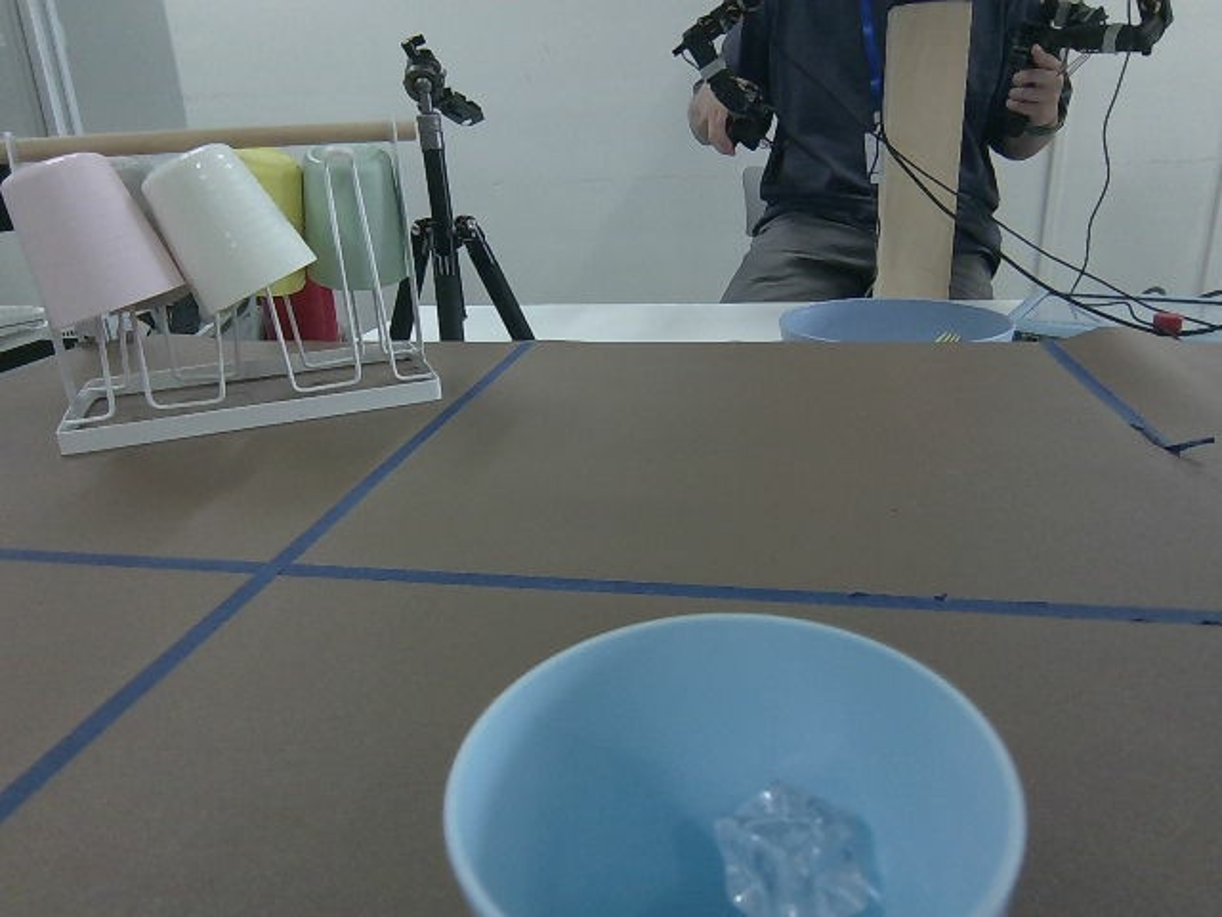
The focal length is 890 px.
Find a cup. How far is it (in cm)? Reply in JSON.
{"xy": [736, 767], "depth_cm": 20.3}
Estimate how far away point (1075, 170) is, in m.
2.346
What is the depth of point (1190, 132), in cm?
227.7
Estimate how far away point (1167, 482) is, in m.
0.416
